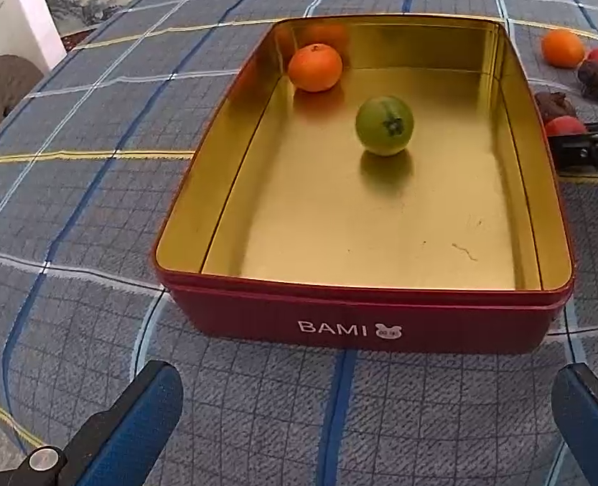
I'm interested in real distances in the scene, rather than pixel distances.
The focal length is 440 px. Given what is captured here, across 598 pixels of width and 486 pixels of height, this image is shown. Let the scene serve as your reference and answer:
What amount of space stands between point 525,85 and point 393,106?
0.080 m

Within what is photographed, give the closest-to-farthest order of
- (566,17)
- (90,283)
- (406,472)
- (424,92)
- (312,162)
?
(406,472) → (90,283) → (312,162) → (424,92) → (566,17)

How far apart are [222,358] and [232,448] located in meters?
0.043

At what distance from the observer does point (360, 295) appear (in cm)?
15.8

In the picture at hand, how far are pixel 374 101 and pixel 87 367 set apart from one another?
0.222 m

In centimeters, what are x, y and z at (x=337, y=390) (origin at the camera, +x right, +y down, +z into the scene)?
(1.6, 6.4, 18.5)

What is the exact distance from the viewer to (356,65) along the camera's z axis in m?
0.333

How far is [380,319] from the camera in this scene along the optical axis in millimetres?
167

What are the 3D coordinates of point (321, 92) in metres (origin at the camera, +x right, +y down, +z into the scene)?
(0.015, -0.114, 0.322)

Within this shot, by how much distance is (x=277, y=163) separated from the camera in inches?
10.99

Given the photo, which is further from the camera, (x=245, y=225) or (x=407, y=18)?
(x=407, y=18)

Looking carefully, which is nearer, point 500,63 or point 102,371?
point 102,371

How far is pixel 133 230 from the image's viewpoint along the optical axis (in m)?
0.268

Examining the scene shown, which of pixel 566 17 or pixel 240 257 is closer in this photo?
pixel 240 257

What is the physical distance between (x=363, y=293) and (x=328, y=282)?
6.3 centimetres

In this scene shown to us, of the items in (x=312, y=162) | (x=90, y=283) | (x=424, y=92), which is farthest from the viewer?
(x=424, y=92)

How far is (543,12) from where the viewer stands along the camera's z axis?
0.381m

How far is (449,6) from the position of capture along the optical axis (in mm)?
404

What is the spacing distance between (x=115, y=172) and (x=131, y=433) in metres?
0.265

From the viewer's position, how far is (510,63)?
0.817 feet

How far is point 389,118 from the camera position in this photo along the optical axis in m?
0.244

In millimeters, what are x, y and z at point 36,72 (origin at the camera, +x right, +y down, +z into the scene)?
(-1070, -654, 1442)

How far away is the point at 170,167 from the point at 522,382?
0.255 m
